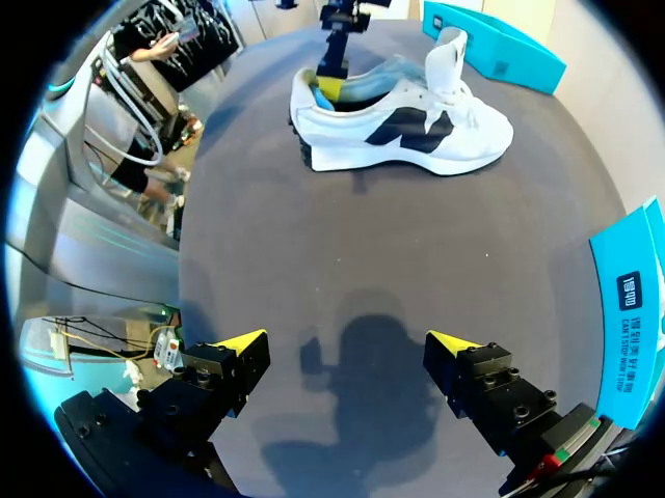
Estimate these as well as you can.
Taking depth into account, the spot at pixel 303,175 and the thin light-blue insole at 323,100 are 11 cm apart.
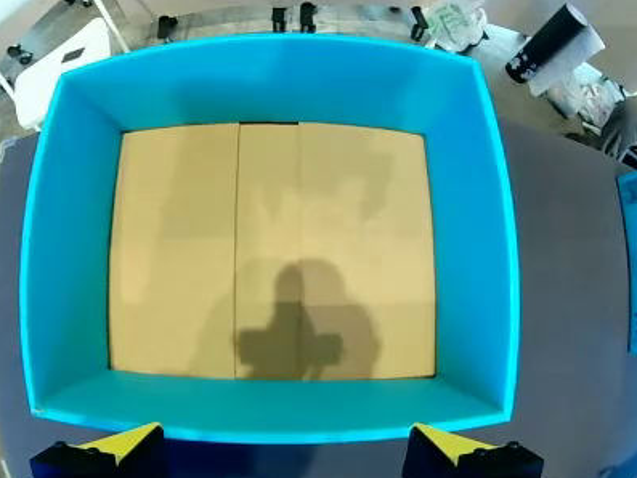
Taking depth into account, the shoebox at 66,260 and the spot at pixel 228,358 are 19 cm apart.
